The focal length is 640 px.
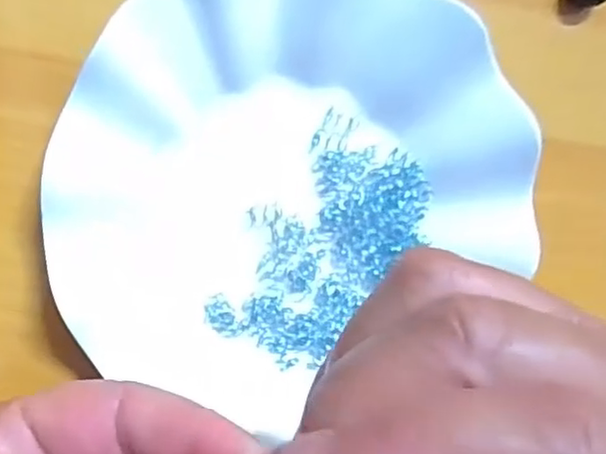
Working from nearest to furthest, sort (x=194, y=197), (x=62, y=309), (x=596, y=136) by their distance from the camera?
1. (x=62, y=309)
2. (x=194, y=197)
3. (x=596, y=136)

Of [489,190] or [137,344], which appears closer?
[137,344]

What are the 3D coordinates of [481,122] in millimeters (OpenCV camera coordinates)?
(64, -38, 268)

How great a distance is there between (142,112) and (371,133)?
0.299 feet

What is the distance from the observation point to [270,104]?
0.260 metres

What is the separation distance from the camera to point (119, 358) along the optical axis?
23.4cm

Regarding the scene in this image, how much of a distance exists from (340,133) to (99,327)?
4.82 inches

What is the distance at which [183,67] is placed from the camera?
0.241 meters

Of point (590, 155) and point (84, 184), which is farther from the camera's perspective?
point (590, 155)

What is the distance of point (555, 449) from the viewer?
0.315ft

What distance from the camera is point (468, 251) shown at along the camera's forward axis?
27.3 centimetres

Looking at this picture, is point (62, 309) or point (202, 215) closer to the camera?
point (62, 309)

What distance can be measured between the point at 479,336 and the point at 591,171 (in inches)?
10.34

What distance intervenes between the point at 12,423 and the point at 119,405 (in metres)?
0.026

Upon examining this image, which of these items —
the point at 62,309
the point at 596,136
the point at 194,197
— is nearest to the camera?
the point at 62,309

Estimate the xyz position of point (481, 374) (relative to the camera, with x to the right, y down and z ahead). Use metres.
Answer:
(0.029, 0.025, 0.114)

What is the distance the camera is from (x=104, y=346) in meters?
0.231

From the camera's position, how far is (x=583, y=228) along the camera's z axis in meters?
0.353

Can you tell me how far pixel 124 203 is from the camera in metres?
0.238

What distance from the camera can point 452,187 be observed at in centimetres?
27.3

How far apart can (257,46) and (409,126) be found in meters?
0.067

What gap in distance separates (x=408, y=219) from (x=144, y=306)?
11.2 centimetres

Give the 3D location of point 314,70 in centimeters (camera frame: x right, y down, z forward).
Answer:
(0.2, -5.9, 26.1)
